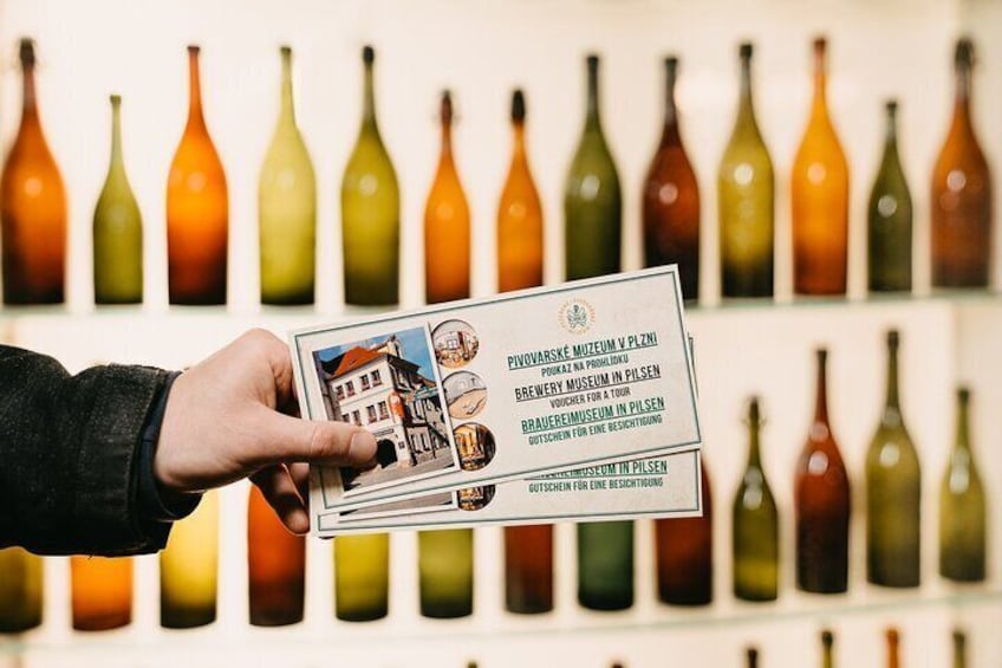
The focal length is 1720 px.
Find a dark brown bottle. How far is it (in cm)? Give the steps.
Pixel: (961, 194)
Opposite edges: (961, 286), (965, 38)
Size in the image = √((965 − 961)² + (286 − 38)²) = 248 px
Actual size ≈ 29.3 cm
Distance from the camera = focal length × actual size / size in the image = 1720 × 29.3 / 248 = 203.2 cm
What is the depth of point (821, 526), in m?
1.980
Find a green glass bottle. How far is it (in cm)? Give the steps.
Pixel: (370, 212)
Opposite edges: (368, 46), (372, 304)
Size in the image = √((372 − 368)² + (304 − 46)²) = 258 px
Actual size ≈ 29.1 cm
Distance from the camera = focal length × actual size / size in the image = 1720 × 29.1 / 258 = 194.0 cm
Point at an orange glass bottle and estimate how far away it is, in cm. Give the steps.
Pixel: (195, 207)
Opposite edges: (195, 46), (197, 302)
Size in the image = √((197 − 195)² + (302 − 46)²) = 256 px
Actual size ≈ 28.1 cm
Distance from the camera = focal length × actual size / size in the image = 1720 × 28.1 / 256 = 188.8 cm
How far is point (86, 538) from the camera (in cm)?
134.8
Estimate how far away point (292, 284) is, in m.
1.878
